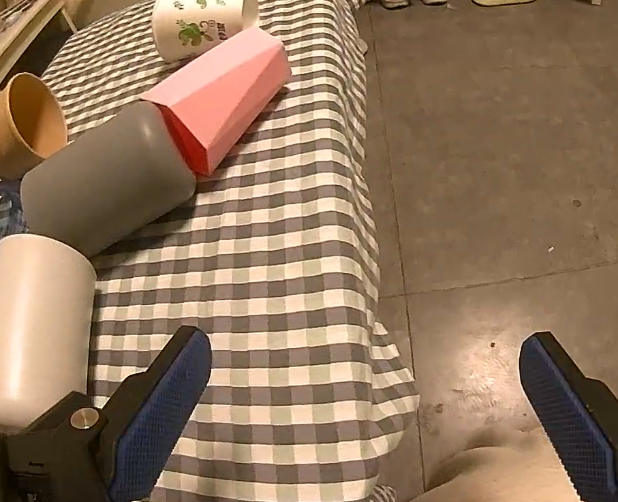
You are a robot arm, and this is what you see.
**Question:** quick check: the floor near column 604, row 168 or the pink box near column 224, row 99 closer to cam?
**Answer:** The pink box.

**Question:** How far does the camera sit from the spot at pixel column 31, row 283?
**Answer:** 18.7 cm.

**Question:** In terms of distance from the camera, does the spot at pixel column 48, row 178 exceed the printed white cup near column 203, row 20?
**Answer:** No.

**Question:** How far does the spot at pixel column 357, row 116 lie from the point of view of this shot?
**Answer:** 32.3 cm.

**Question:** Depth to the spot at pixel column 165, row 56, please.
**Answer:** 33.1 cm.

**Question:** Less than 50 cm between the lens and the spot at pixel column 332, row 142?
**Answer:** Yes.

